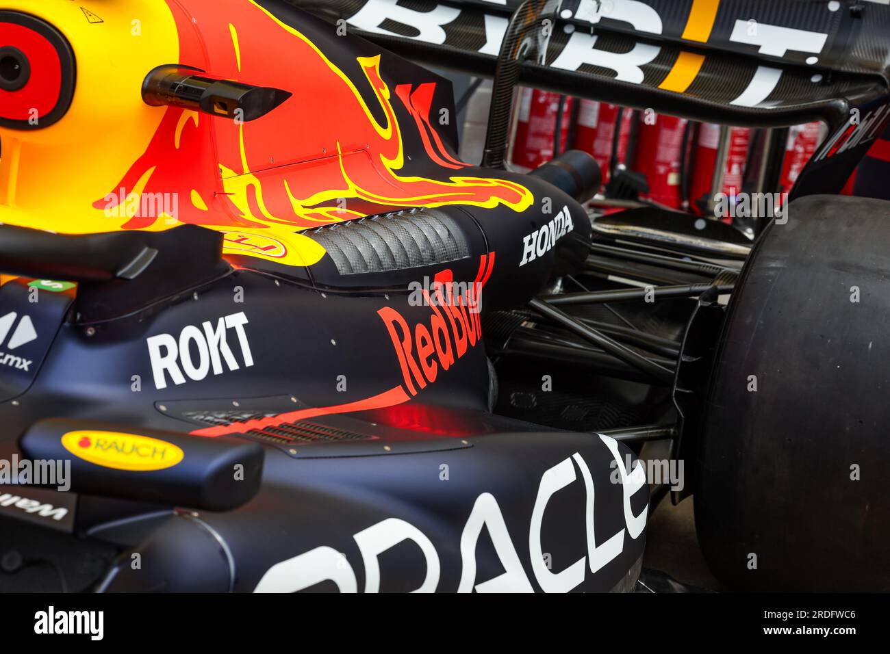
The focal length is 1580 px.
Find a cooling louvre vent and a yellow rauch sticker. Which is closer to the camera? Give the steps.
Cooling louvre vent: at (276, 431), depth ≈ 203.2 cm
Yellow rauch sticker: at (122, 450), depth ≈ 176.0 cm
Compare the depths: 176.0 < 203.2
Answer: yellow rauch sticker
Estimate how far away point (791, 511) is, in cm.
241.8
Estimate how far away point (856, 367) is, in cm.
236.4
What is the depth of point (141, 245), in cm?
202.1
